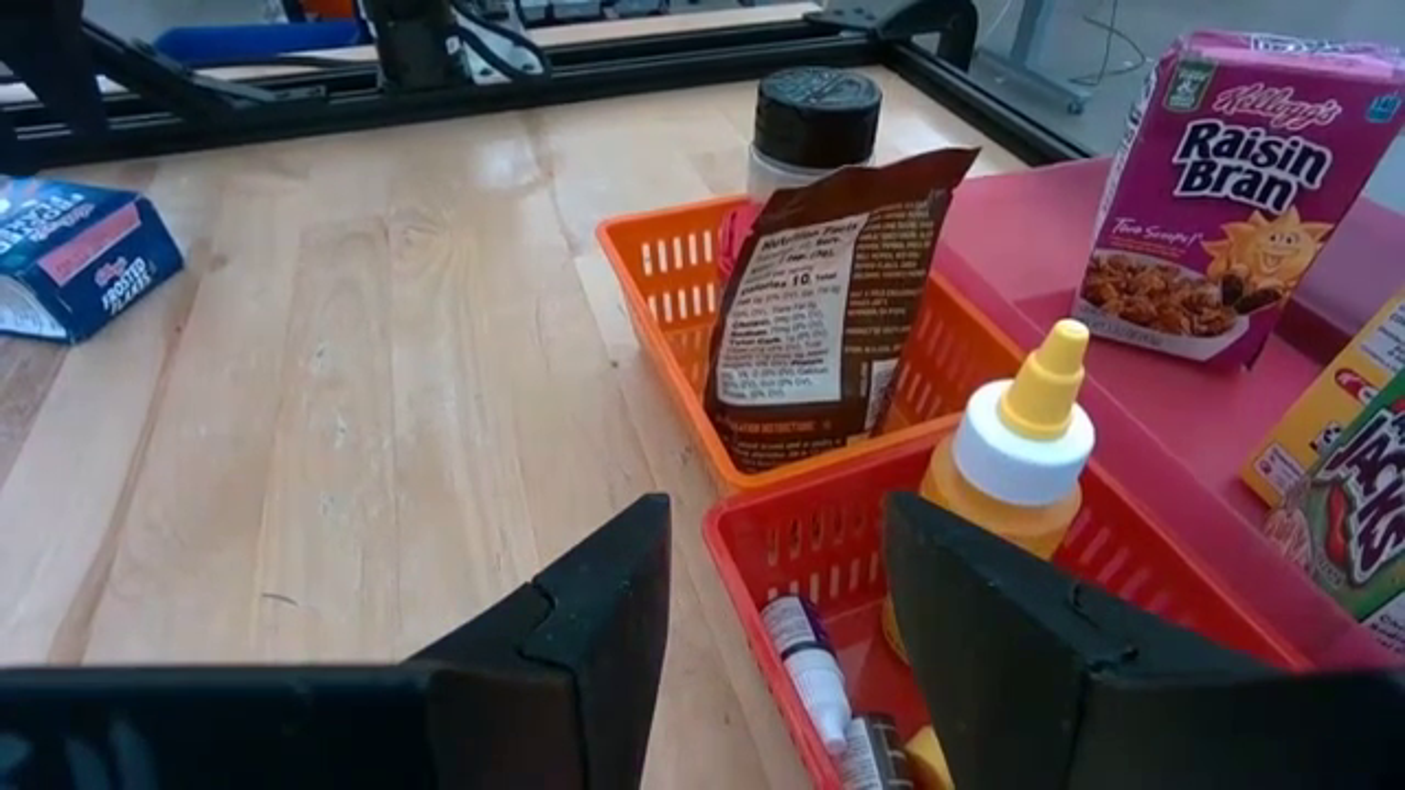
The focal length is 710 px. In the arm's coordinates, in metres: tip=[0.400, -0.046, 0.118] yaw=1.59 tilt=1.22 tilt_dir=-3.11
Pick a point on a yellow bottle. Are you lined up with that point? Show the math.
Yellow bottle: at (1015, 475)
Spot straight below the gripper: (763, 718)
Error right in the picture ≈ 0.055 m
Error up in the picture ≈ 0.032 m
Picture right, in the arm's axes = (cos(yaw), sin(yaw)) = (cos(1.59), sin(1.59)) = (-0.019, 1.000)
Picture up, in the arm's axes = (-sin(yaw), cos(yaw)) = (-1.000, -0.019)
Move = error right * picture right + error up * picture up = 0.055 * (-0.019, 1.000) + 0.032 * (-1.000, -0.019) = (-0.033, 0.054) m
New position = tip + move = (0.400, -0.046) + (-0.033, 0.054) = (0.367, 0.008) m
Length of the move = sqrt((-0.033)^2 + 0.054^2) = 0.063 m
Lined up (within 0.02 m)? 0.063 >= 0.02, so no
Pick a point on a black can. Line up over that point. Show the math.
Black can: at (813, 110)
Spot straight below the gripper: (763, 718)
Error right in the picture ≈ 0.025 m
Error up in the picture ≈ 0.174 m
Picture right, in the arm's axes = (cos(yaw), sin(yaw)) = (cos(1.59), sin(1.59)) = (-0.019, 1.000)
Picture up, in the arm's axes = (-sin(yaw), cos(yaw)) = (-1.000, -0.019)
Move = error right * picture right + error up * picture up = 0.025 * (-0.019, 1.000) + 0.174 * (-1.000, -0.019) = (-0.174, 0.022) m
New position = tip + move = (0.400, -0.046) + (-0.174, 0.022) = (0.226, -0.024) m
Length of the move = sqrt((-0.174)^2 + 0.022^2) = 0.175 m
Lined up before the move (within 0.02 m)? 0.175 >= 0.02, so no
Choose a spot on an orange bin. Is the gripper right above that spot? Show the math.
Orange bin: at (683, 277)
Spot straight below the gripper: (763, 718)
Error right in the picture ≈ -0.023 m
Error up in the picture ≈ 0.204 m
Picture right, in the arm's axes = (cos(yaw), sin(yaw)) = (cos(1.59), sin(1.59)) = (-0.019, 1.000)
Picture up, in the arm's axes = (-sin(yaw), cos(yaw)) = (-1.000, -0.019)
Move = error right * picture right + error up * picture up = -0.023 * (-0.019, 1.000) + 0.204 * (-1.000, -0.019) = (-0.204, -0.027) m
New position = tip + move = (0.400, -0.046) + (-0.204, -0.027) = (0.196, -0.073) m
Length of the move = sqrt((-0.204)^2 + (-0.027)^2) = 0.206 m
Lined up (within 0.02 m)? 0.206 >= 0.02, so no
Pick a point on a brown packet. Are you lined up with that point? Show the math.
Brown packet: at (824, 308)
Spot straight below the gripper: (763, 718)
Error right in the picture ≈ 0.024 m
Error up in the picture ≈ 0.107 m
Picture right, in the arm's axes = (cos(yaw), sin(yaw)) = (cos(1.59), sin(1.59)) = (-0.019, 1.000)
Picture up, in the arm's axes = (-sin(yaw), cos(yaw)) = (-1.000, -0.019)
Move = error right * picture right + error up * picture up = 0.024 * (-0.019, 1.000) + 0.107 * (-1.000, -0.019) = (-0.107, 0.022) m
New position = tip + move = (0.400, -0.046) + (-0.107, 0.022) = (0.293, -0.024) m
Length of the move = sqrt((-0.107)^2 + 0.022^2) = 0.109 m
Lined up (within 0.02 m)? 0.109 >= 0.02, so no
